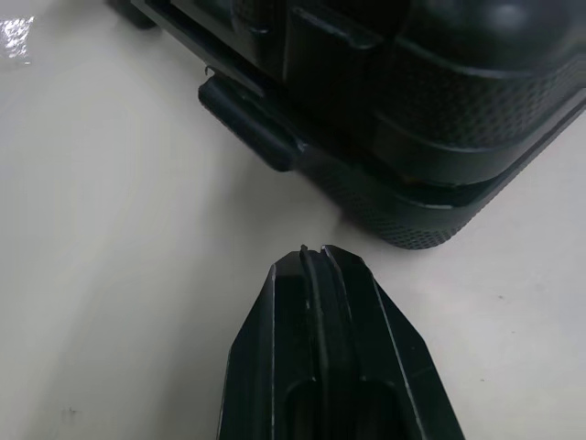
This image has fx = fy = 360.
Q: Using depth, how far is the spot at x=349, y=234 from the latch at x=247, y=127, in cm?
A: 4.6
Q: The latch at x=247, y=127 is how far from the camera, in cm?
A: 8.4
Q: distance from camera to the spot at x=279, y=18, in cm?
A: 6.8
Q: Which of these is closer to the viewer: the spot at x=410, y=157 or the spot at x=183, y=291?
A: spot at x=410, y=157
Q: Please report the distance between the lens and the spot at x=467, y=231. Measure in cm.
A: 10.5
